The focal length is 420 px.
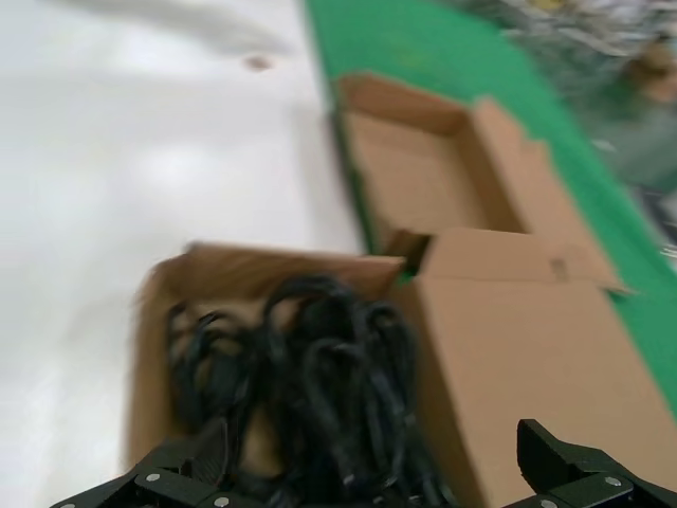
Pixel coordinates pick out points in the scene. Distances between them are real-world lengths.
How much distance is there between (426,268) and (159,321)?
216 mm

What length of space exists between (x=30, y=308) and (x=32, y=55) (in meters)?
0.28

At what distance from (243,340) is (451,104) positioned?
43.5cm

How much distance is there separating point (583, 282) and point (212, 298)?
374 mm

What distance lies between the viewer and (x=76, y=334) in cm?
27.7

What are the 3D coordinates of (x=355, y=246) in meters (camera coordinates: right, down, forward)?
(0.015, -0.011, 0.423)

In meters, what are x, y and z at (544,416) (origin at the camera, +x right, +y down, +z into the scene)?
(0.162, 0.127, 0.327)

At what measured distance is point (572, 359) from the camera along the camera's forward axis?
1.216 feet

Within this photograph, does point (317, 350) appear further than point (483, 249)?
No

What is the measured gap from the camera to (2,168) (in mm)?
322

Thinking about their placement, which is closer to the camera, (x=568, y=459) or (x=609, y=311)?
(x=568, y=459)

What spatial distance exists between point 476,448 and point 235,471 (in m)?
0.16

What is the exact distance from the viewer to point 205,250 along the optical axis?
281 mm

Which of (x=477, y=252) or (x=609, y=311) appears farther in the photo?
(x=609, y=311)

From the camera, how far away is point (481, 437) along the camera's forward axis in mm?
295

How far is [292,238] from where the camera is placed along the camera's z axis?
0.40 metres

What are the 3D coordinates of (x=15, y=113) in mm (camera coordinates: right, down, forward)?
(-281, -123, 354)

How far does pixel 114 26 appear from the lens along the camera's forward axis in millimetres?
464

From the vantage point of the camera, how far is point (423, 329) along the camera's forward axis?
33.9 centimetres

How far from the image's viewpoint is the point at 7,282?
0.913 feet

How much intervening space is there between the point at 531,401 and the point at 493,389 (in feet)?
0.12

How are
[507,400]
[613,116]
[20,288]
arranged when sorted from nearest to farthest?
1. [20,288]
2. [507,400]
3. [613,116]

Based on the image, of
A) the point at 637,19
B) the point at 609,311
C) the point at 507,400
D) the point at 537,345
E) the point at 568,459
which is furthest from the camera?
the point at 637,19
